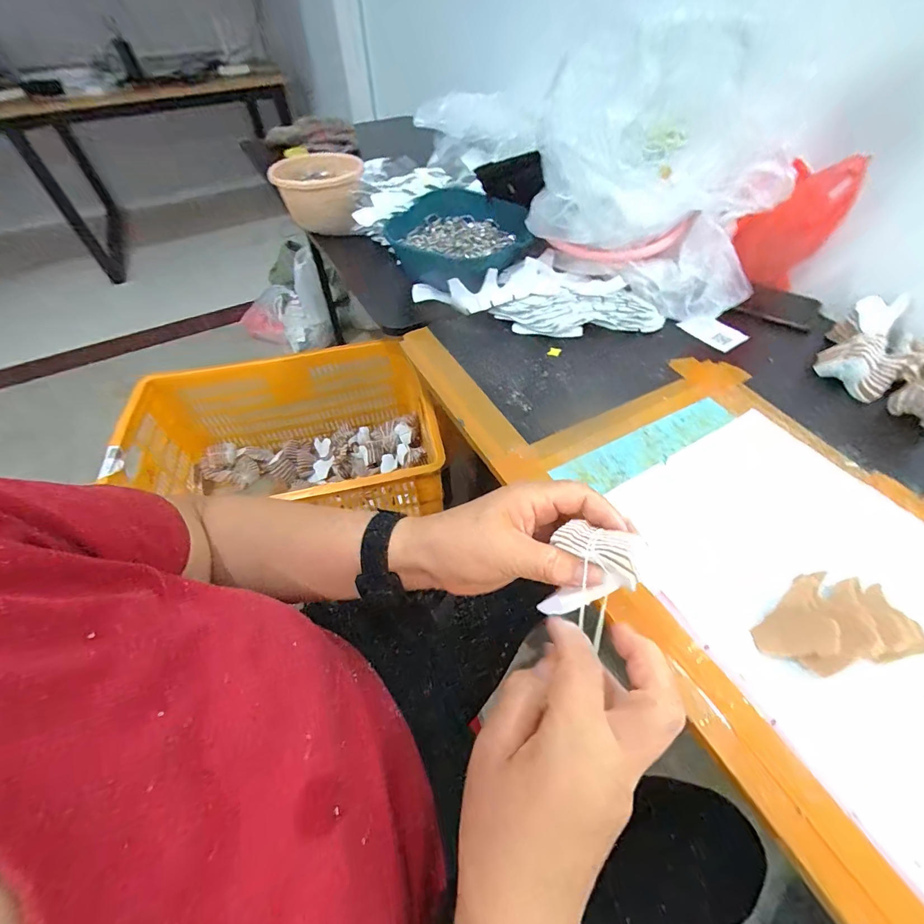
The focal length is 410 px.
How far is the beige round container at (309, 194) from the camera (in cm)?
81.3
